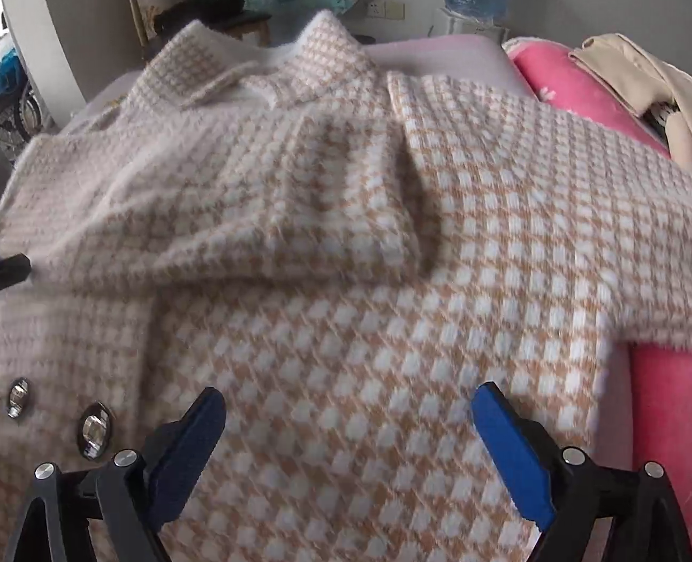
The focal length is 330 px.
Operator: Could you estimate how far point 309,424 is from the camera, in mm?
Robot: 107 millimeters
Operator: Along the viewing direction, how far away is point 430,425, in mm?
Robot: 99 millimeters
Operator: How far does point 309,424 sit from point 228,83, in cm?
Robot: 28.3 centimeters
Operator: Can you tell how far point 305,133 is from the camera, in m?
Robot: 0.176 meters
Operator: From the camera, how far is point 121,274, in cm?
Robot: 12.5 centimeters
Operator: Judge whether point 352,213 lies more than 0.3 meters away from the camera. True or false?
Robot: False
